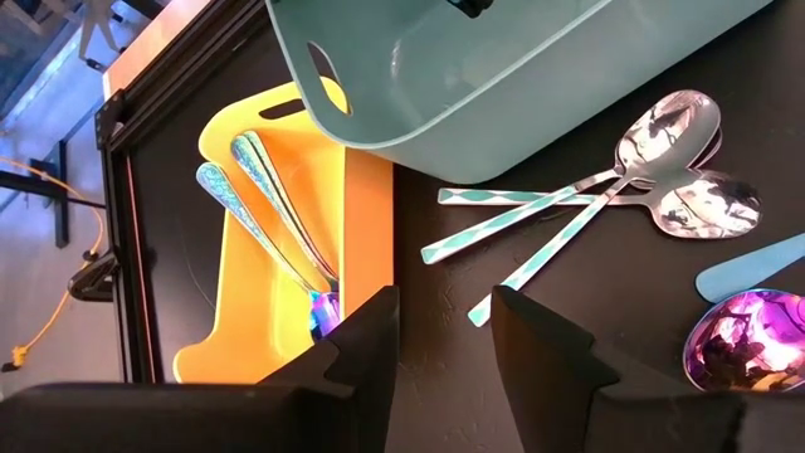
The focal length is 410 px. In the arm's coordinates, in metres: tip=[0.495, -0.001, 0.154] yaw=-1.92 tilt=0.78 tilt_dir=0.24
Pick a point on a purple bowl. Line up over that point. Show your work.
Purple bowl: pixel (752, 340)
Spot straight below the gripper: (550, 325)
Gap right in the picture ≈ 0.088 m
Gap up in the picture ≈ -0.010 m
Picture right, in the arm's axes = (cos(yaw), sin(yaw)) = (cos(-1.92), sin(-1.92)) = (-0.342, -0.940)
Picture up, in the arm's axes = (-sin(yaw), cos(yaw)) = (0.940, -0.342)
Move = gap right * picture right + gap up * picture up = 0.088 * (-0.342, -0.940) + (-0.010) * (0.940, -0.342) = (-0.039, -0.079) m
Target = tip + move = (0.495, -0.001) + (-0.039, -0.079) = (0.456, -0.080) m
Length of the move = sqrt((-0.039)^2 + (-0.079)^2) = 0.088 m
Lined up to begin with (within 0.02 m)? 0.088 >= 0.02, so no
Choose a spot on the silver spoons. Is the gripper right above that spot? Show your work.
Silver spoons: pixel (686, 164)
Spot straight below the gripper: (550, 325)
Gap right in the picture ≈ 0.079 m
Gap up in the picture ≈ 0.079 m
Picture right, in the arm's axes = (cos(yaw), sin(yaw)) = (cos(-1.92), sin(-1.92)) = (-0.342, -0.940)
Picture up, in the arm's axes = (-sin(yaw), cos(yaw)) = (0.940, -0.342)
Move = gap right * picture right + gap up * picture up = 0.079 * (-0.342, -0.940) + 0.079 * (0.940, -0.342) = (0.047, -0.101) m
Target = tip + move = (0.495, -0.001) + (0.047, -0.101) = (0.542, -0.102) m
Length of the move = sqrt(0.047^2 + (-0.101)^2) = 0.111 m
Lined up (within 0.02 m)? 0.111 >= 0.02, so no
